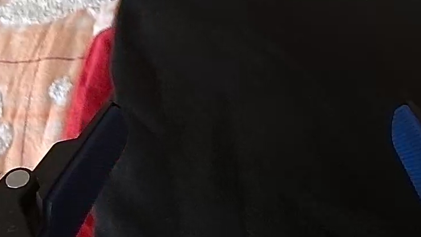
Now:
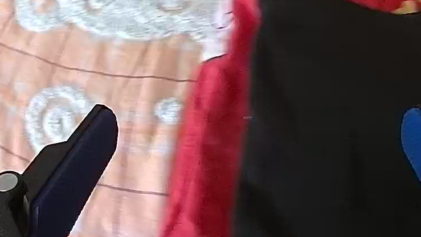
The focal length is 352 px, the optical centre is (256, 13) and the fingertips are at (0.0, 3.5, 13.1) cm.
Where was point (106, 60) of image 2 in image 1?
[11, 48]
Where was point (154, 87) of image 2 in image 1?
[49, 68]
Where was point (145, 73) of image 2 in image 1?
[42, 56]
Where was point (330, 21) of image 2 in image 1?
out of view
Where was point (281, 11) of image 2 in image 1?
out of view
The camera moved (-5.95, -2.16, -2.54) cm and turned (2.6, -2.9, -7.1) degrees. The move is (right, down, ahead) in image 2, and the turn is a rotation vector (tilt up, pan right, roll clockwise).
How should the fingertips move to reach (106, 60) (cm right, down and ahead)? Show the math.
Same point in image 1: (11, 48)
Lens distortion: too large to triangulate
Depth ≈ 24.4 cm
Right of the camera ≈ -11.2 cm
Down from the camera ≈ 3.5 cm
From the fingertips = (right, down, depth) - fingertips = (-11.2, 3.5, 24.4) - (0.0, 3.5, 13.1) = (-11.2, 0.0, 11.3) cm
Between the fingers? no
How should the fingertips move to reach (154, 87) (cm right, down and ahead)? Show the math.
Same point in image 1: (49, 68)
Lens distortion: too large to triangulate
Depth ≈ 23.0 cm
Right of the camera ≈ -7.0 cm
Down from the camera ≈ 5.1 cm
From the fingertips = (right, down, depth) - fingertips = (-7.0, 5.1, 23.0) - (0.0, 3.5, 13.1) = (-7.0, 1.6, 9.9) cm
Between the fingers? no
